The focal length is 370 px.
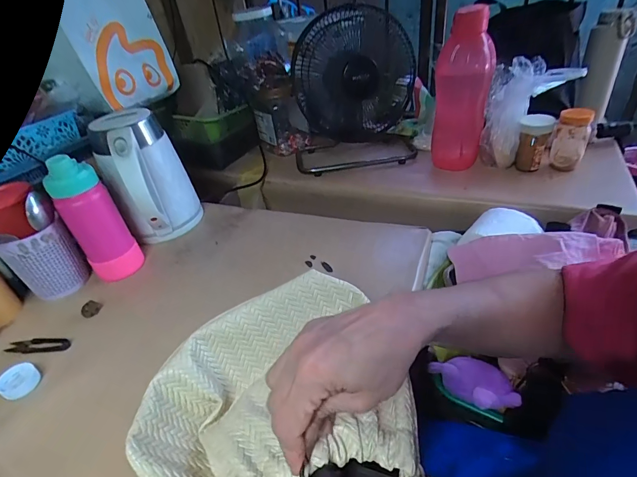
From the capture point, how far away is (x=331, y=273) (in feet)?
1.876

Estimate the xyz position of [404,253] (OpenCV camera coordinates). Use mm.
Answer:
(145, 25, 616)

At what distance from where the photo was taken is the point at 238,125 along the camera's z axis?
99.3cm

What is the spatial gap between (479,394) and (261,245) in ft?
1.283

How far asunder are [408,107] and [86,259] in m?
0.945

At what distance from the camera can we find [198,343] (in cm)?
36.3

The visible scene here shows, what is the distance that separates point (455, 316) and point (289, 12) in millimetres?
1343

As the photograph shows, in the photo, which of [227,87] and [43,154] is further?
[227,87]

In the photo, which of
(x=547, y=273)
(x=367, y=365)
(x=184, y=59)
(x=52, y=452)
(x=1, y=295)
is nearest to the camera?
(x=367, y=365)

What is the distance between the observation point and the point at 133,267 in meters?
0.618

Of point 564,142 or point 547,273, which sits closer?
point 547,273

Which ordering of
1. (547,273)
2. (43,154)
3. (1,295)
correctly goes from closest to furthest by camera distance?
(547,273) < (1,295) < (43,154)

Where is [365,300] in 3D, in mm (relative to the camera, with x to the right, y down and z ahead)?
(54, 70, 417)

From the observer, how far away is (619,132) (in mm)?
874

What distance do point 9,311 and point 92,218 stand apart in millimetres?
201

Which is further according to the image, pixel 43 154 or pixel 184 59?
pixel 184 59

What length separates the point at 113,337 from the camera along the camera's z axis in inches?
21.00

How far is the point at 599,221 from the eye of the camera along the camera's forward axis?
0.560 meters

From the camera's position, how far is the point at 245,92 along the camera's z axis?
3.053 feet

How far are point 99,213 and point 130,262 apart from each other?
0.094 meters

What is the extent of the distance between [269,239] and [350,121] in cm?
45.9

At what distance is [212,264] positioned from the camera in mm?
631

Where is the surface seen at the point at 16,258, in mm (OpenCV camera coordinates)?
(-448, 30, 544)
